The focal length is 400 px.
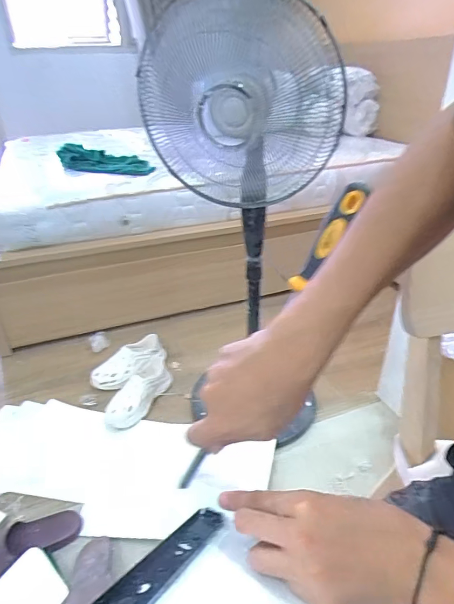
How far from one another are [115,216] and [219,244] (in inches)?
16.10

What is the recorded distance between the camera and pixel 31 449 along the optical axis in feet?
3.79

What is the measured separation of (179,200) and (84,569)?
3.795ft

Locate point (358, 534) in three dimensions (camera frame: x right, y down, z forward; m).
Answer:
(0.089, 0.158, 0.272)

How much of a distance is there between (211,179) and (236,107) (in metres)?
0.16

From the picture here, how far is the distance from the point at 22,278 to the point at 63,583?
0.96 metres

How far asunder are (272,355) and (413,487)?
265 millimetres

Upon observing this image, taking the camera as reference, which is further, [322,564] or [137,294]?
[137,294]

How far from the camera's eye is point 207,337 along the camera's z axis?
1.61 metres

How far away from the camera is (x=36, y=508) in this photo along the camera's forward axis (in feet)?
3.14

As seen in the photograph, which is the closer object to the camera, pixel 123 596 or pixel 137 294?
pixel 123 596

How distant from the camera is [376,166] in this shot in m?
1.76

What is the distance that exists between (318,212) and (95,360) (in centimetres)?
112.6

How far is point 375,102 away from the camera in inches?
86.42

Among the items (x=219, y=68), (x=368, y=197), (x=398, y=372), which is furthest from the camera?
(x=398, y=372)

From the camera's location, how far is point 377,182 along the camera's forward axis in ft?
5.93

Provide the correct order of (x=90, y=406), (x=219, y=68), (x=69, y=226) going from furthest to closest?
(x=69, y=226) → (x=90, y=406) → (x=219, y=68)

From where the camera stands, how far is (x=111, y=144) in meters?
2.36

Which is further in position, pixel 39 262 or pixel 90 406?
pixel 39 262

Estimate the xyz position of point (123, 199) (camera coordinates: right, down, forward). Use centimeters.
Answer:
(-36.8, -36.3, 142.8)

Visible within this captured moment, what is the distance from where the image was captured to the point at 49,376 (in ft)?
4.54

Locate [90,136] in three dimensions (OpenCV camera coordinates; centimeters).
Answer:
(-79.7, -97.0, 235.3)

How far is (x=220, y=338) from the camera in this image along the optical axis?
5.260 ft
